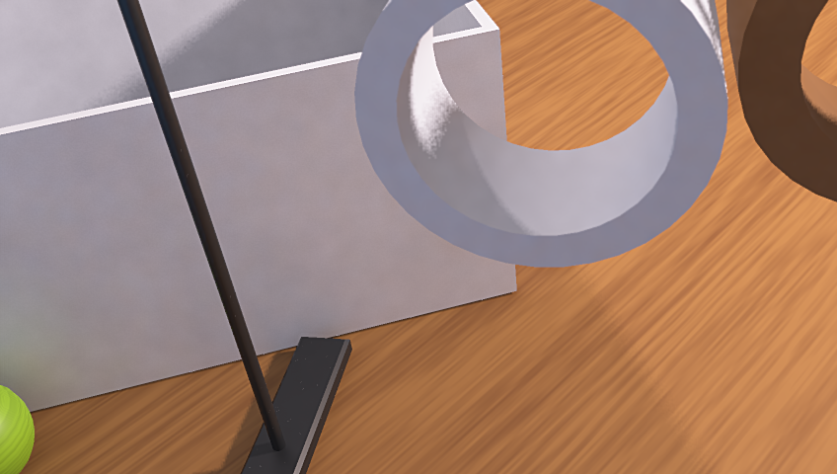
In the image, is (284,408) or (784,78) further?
(284,408)

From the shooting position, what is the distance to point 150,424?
0.465 metres

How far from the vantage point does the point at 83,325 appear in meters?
0.455

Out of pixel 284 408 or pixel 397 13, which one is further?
pixel 284 408

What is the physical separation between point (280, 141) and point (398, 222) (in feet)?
0.272

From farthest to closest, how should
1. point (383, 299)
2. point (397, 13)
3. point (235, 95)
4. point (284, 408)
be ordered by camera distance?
point (383, 299) > point (284, 408) > point (235, 95) > point (397, 13)

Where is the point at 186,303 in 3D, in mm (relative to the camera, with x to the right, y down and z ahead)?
(-128, 37, 463)

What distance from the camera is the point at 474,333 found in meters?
0.491

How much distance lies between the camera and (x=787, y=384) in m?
0.433

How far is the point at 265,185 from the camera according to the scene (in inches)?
16.99

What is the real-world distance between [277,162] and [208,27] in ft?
0.975

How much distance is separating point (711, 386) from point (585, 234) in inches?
9.11

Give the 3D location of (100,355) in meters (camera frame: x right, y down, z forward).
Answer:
(-0.178, 0.066, 0.469)

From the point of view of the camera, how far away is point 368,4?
2.276 feet

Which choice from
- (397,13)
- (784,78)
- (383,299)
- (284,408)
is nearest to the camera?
(397,13)

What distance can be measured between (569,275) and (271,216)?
0.191 m

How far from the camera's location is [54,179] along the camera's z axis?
0.403m

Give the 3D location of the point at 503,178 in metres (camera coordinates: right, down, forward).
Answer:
(0.028, -0.019, 0.273)

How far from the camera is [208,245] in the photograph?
1.130 feet

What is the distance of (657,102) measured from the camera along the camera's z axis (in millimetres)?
264

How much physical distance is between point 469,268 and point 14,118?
41.9cm

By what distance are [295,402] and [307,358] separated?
32 millimetres

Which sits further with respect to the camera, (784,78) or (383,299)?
(383,299)
